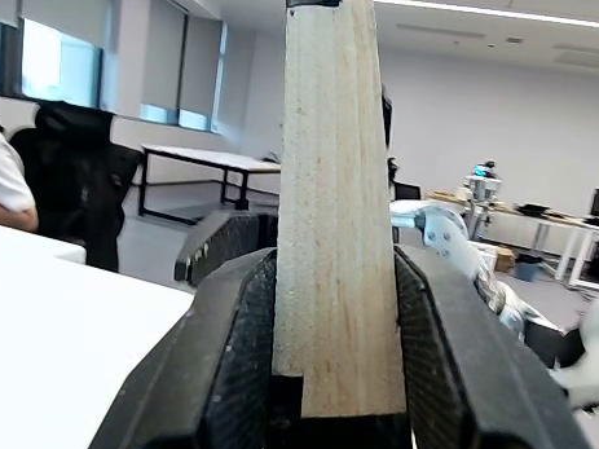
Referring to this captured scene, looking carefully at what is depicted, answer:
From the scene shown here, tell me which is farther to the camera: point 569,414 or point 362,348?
point 362,348

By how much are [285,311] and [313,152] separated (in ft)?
0.130

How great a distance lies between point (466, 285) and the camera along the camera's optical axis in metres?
0.071

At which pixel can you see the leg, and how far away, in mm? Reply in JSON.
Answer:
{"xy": [338, 196], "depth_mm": 92}

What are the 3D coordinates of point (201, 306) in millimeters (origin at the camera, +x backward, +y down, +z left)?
(-70, 14, 17)

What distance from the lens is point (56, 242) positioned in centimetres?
76.9

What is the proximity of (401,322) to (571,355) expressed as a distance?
0.934 ft

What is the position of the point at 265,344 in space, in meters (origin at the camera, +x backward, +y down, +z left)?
(-0.077, 0.024, 0.007)

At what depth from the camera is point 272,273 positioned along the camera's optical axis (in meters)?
0.086

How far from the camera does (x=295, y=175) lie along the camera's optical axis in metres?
0.096

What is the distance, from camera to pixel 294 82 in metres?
0.106

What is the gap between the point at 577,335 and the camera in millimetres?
286

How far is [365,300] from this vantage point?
0.084 metres

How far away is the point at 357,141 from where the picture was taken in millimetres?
97

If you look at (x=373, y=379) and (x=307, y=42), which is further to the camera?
(x=307, y=42)

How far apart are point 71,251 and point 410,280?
0.787 m

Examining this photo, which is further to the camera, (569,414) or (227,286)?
(227,286)

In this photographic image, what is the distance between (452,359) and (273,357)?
0.038 metres
